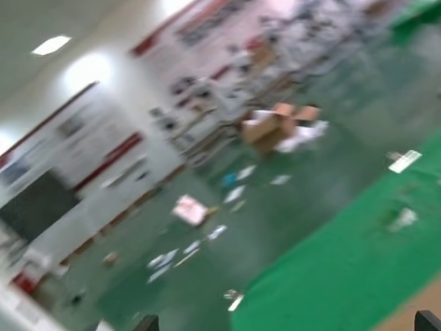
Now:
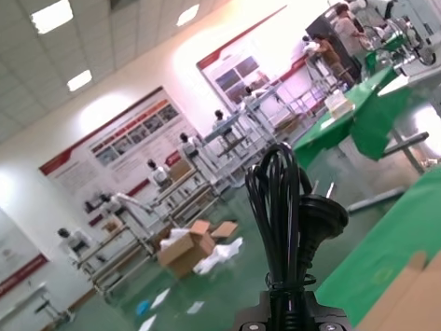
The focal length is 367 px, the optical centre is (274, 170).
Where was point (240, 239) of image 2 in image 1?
[323, 122]
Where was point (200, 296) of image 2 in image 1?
[285, 172]
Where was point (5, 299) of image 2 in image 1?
[114, 166]
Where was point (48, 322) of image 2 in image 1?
[149, 188]
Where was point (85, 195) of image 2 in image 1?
[171, 78]
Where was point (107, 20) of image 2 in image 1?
out of view
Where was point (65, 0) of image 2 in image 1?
out of view
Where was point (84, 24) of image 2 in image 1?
out of view
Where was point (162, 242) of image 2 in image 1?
[247, 122]
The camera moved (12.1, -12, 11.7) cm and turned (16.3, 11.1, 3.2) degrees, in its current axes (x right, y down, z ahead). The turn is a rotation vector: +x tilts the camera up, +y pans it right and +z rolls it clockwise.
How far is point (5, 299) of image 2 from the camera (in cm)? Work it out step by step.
Same point in image 1: (114, 166)
Lens distortion: too large to triangulate
Estimated depth ≈ 748.5 cm
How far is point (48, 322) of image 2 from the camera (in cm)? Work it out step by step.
Same point in image 1: (149, 188)
Lens distortion: small
Corrected for the turn = (149, 188) rotated by (-16.3, -11.1, -3.2) degrees = (56, 315)
Shift in x = 56 - 48 = 8 px, too small to triangulate
Estimated depth ≈ 756.6 cm
